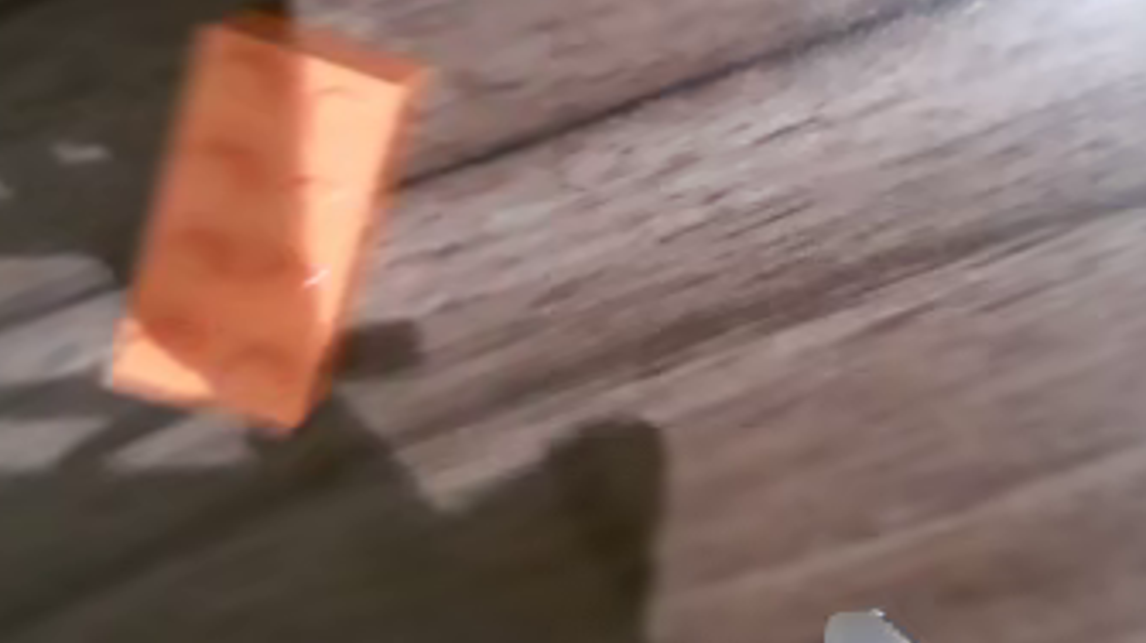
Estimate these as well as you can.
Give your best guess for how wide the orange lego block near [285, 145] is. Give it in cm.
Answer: Roughly 2 cm.
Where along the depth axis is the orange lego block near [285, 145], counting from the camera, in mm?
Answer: 101 mm from the camera.
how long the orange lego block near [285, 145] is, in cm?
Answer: Best guess, 3 cm.
